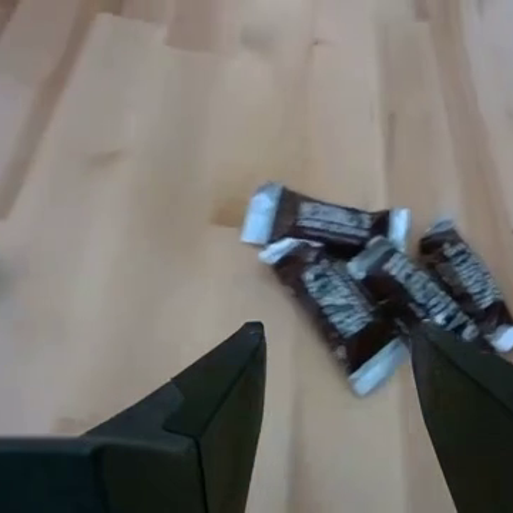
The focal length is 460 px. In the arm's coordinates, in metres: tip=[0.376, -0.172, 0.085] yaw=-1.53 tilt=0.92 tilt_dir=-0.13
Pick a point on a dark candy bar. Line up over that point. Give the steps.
Dark candy bar: at (359, 332)
Going straight down, the gripper lands at: (276, 423)
Offset right in the picture: about 0.032 m
Offset up in the picture: about 0.036 m
Picture right, in the arm's axes = (cos(yaw), sin(yaw)) = (cos(-1.53), sin(-1.53)) = (0.041, -0.999)
Picture up, in the arm's axes = (-sin(yaw), cos(yaw)) = (0.999, 0.041)
Move = offset right * picture right + offset up * picture up = 0.032 * (0.041, -0.999) + 0.036 * (0.999, 0.041) = (0.037, -0.030) m
Target = tip + move = (0.376, -0.172) + (0.037, -0.030) = (0.413, -0.202) m
Length of the move = sqrt(0.037^2 + (-0.030)^2) = 0.048 m
Lined up to begin with (within 0.02 m)? 0.048 >= 0.02, so no
